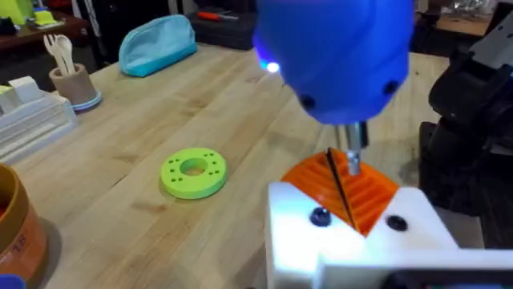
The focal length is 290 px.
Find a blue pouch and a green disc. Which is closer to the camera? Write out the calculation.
Blue pouch: at (159, 43), depth ≈ 68.3 cm
Green disc: at (193, 169), depth ≈ 41.5 cm
Comparison: 41.5 < 68.3
Answer: green disc
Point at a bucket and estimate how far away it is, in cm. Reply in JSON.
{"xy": [24, 241], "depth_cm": 25.4}
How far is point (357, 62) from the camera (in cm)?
7.7
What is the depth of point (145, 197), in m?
0.378
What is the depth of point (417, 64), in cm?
74.8
